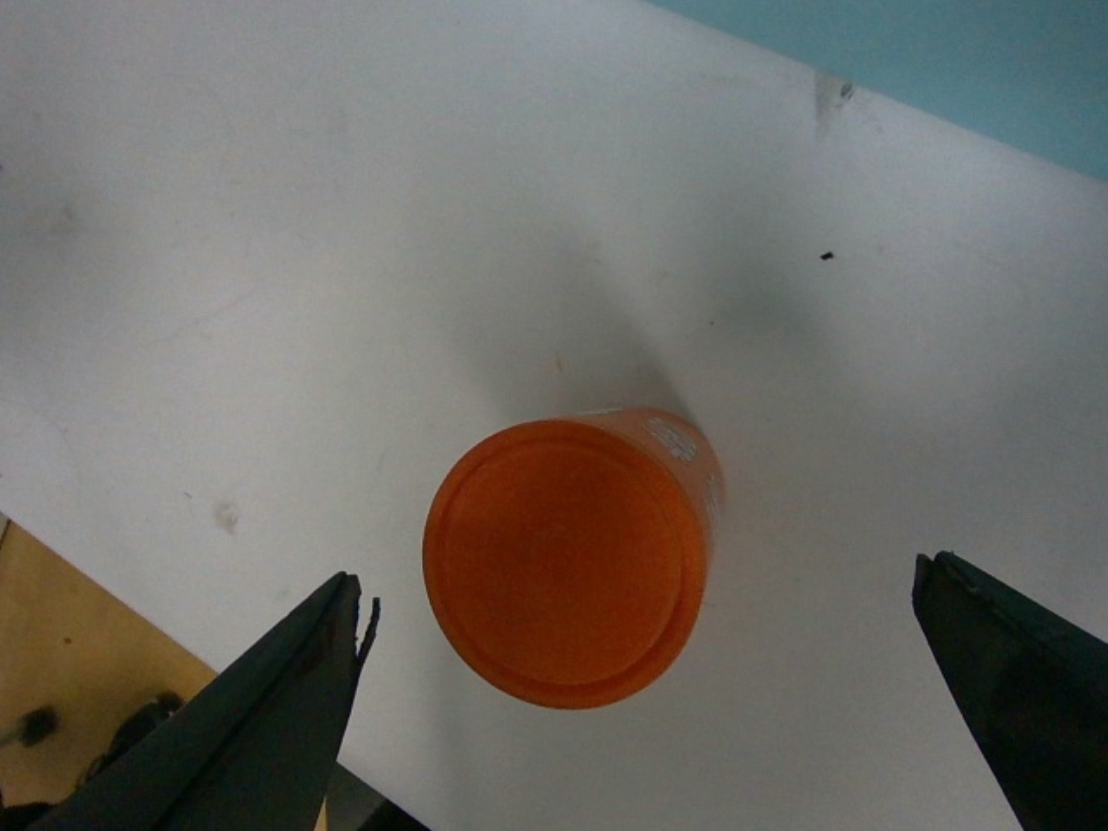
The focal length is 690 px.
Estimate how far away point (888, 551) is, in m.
0.17
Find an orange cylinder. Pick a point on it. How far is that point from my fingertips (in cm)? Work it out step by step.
Where the fingertips would meet: pixel (609, 578), depth: about 10.0 cm
Orange cylinder: pixel (572, 528), depth: about 10.4 cm
Forward = object depth - fingertip depth = 10.4 - 10.0 = 0.4 cm
Right of the fingertips: about -0.5 cm
Down from the fingertips: about -0.7 cm
Distance = sqrt(forward^2 + right^2 + down^2) = sqrt(0.4^2 + (-0.5)^2 + (-0.7)^2) = 0.9 cm
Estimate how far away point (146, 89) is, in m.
0.22
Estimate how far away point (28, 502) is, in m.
0.24
